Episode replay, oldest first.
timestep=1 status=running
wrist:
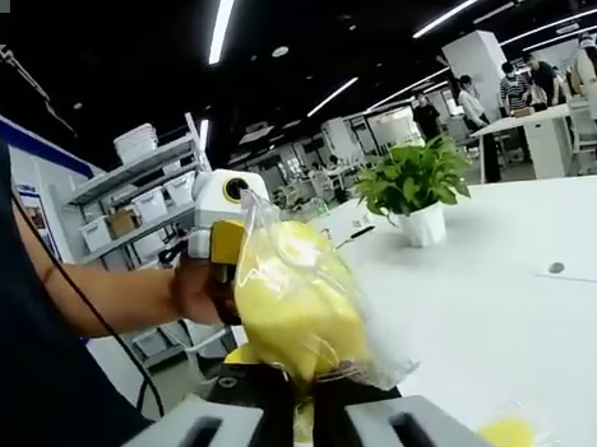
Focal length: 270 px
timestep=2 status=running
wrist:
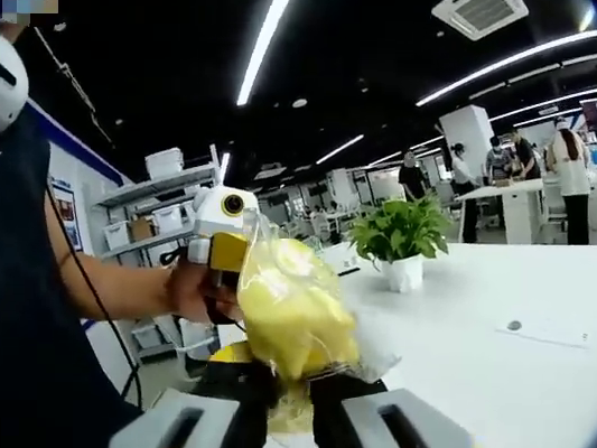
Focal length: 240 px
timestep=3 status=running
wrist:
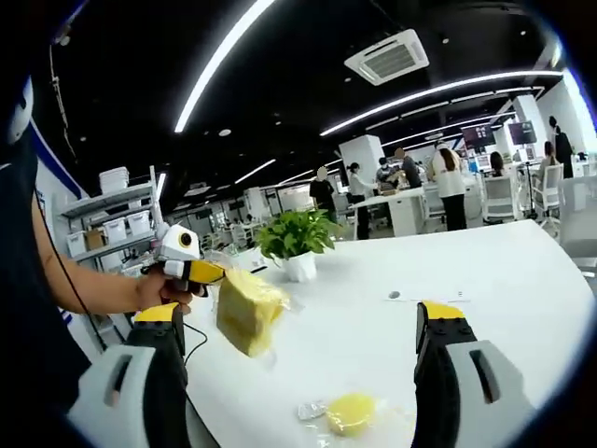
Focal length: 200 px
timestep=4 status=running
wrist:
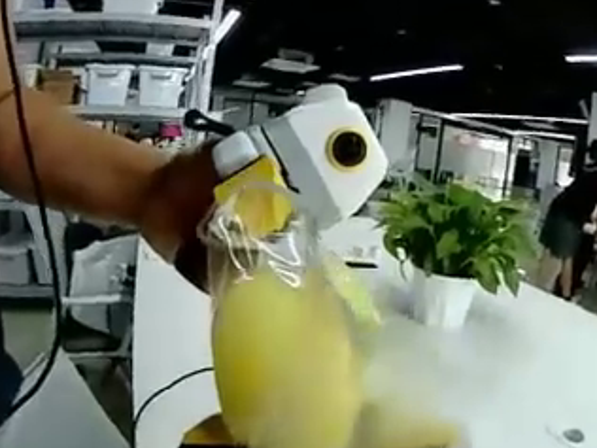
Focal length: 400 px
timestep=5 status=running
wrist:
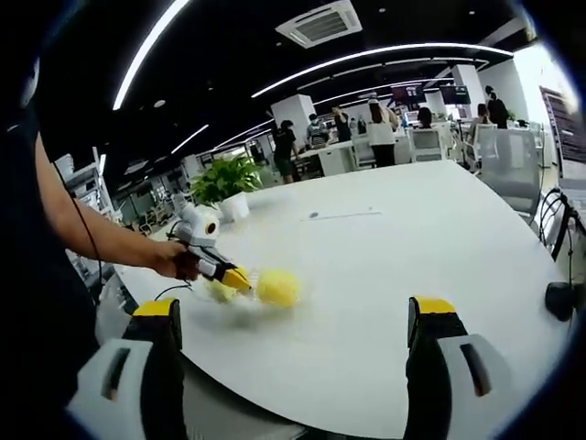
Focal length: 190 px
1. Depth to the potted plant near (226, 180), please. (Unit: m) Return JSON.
{"estimate_m": 0.86}
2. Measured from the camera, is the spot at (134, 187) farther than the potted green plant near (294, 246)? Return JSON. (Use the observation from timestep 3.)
{"estimate": true}
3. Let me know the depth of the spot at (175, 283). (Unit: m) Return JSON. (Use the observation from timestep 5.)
{"estimate_m": 0.54}
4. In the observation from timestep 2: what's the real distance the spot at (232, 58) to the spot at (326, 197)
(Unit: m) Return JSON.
{"estimate_m": 4.36}
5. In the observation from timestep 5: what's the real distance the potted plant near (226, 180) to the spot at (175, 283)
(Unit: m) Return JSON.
{"estimate_m": 0.52}
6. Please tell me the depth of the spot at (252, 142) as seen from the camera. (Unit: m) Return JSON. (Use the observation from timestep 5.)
{"estimate_m": 5.52}
